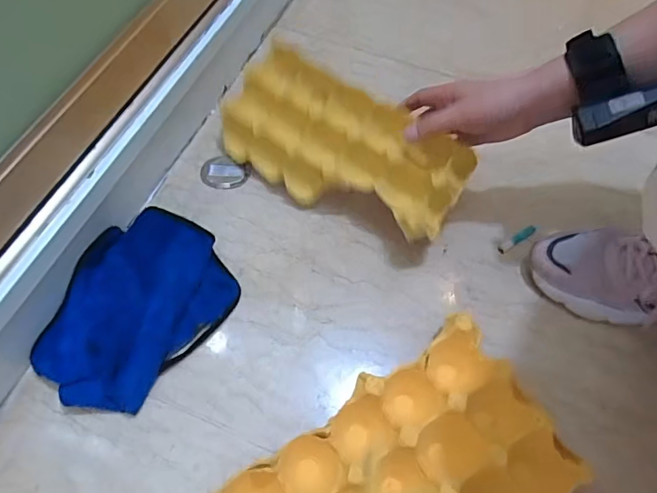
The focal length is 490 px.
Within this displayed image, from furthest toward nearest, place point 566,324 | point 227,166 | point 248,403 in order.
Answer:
1. point 227,166
2. point 566,324
3. point 248,403

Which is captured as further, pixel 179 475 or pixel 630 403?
pixel 630 403

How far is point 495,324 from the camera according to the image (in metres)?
0.51

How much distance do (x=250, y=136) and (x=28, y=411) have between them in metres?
0.35

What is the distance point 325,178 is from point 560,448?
33.2cm

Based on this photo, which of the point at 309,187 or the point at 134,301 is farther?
the point at 309,187

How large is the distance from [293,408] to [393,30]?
592mm

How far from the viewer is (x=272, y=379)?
0.46 metres

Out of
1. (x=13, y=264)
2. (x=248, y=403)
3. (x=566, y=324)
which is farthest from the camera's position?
(x=566, y=324)

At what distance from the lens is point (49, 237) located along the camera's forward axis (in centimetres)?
41.8

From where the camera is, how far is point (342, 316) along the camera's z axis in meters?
0.50

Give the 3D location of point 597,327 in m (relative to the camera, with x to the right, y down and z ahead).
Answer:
(0.271, 0.082, 0.507)

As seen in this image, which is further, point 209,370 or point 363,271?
point 363,271

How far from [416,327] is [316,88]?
0.28 metres

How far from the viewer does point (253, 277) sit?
51.6cm

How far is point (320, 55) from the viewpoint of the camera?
2.277 ft

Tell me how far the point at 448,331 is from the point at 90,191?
356 millimetres

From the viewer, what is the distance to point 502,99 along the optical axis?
0.45 m

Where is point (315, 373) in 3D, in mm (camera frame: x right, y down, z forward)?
(-13, 123, 469)

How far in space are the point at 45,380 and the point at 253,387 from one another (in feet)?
0.64

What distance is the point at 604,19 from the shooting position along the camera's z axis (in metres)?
0.94

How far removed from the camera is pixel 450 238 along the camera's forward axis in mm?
555

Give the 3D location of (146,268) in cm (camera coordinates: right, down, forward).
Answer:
(-18.1, 2.2, 47.5)
